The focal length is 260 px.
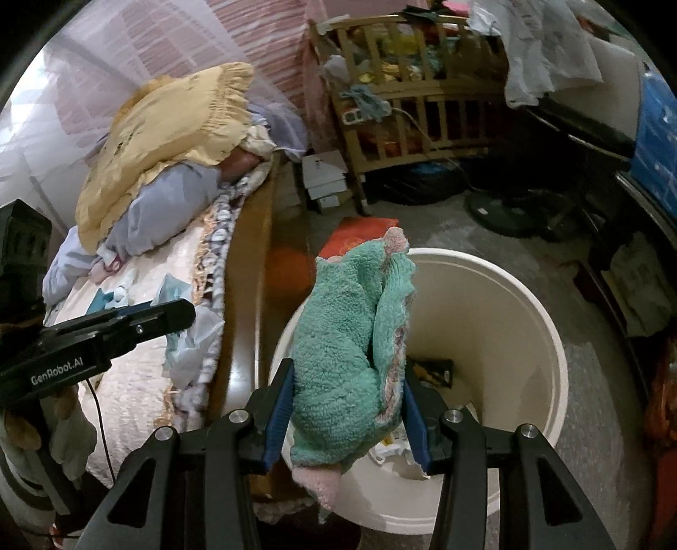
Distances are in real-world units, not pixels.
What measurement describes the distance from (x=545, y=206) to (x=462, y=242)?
484mm

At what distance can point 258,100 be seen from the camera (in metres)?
0.60

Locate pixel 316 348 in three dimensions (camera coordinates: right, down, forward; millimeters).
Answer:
(-10, 21, 107)

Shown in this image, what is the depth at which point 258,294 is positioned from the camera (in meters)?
0.30

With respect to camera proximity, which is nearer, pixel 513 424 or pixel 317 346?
pixel 317 346

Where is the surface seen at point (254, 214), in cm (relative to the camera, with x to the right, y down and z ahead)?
(-15.3, -15.0, 42.7)

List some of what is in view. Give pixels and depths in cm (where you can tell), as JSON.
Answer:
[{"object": "wrapper", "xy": [195, 338]}, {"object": "green towel", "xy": [350, 338], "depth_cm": 11.1}, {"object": "bin", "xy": [528, 305], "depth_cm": 20.2}]

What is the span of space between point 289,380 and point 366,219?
86.3 cm

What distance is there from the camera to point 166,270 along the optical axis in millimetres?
411

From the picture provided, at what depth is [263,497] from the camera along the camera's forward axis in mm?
164

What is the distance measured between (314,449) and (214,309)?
0.23 meters

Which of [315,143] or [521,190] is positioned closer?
[521,190]

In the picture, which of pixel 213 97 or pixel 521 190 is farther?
pixel 521 190

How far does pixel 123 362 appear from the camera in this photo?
28.7 centimetres

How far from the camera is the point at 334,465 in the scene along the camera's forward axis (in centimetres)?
9.4

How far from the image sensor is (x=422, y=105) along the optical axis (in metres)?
0.72

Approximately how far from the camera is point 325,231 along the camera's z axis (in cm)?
103.7

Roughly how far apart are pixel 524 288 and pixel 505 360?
9.7 cm
